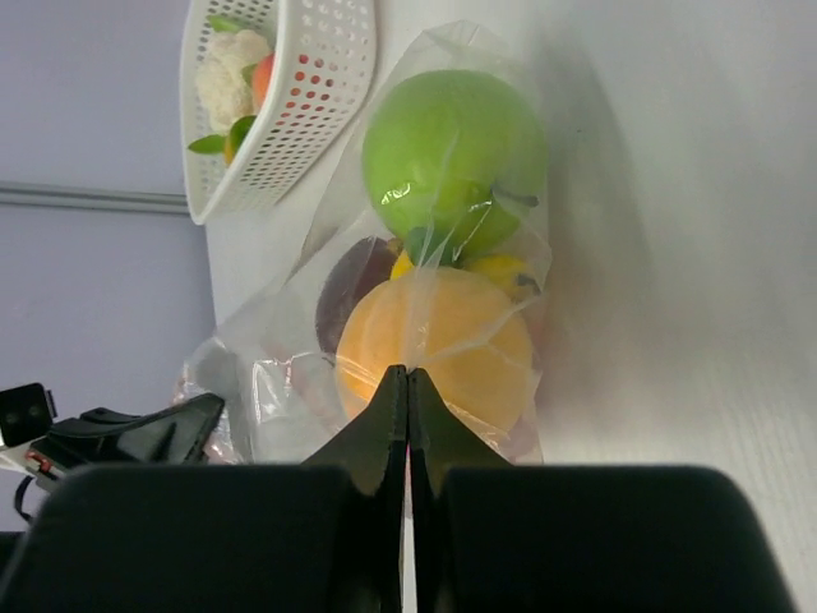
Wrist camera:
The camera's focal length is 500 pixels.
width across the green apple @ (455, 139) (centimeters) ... 8
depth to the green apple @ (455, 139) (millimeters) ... 185
